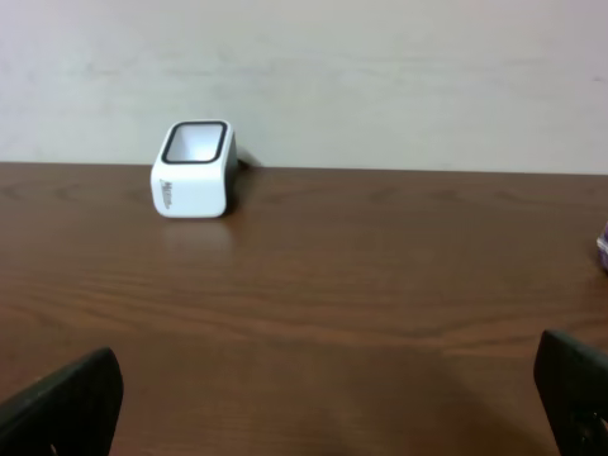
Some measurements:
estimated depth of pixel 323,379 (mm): 296
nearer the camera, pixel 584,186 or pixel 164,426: pixel 164,426
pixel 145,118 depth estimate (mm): 622
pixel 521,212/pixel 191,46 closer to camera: pixel 521,212
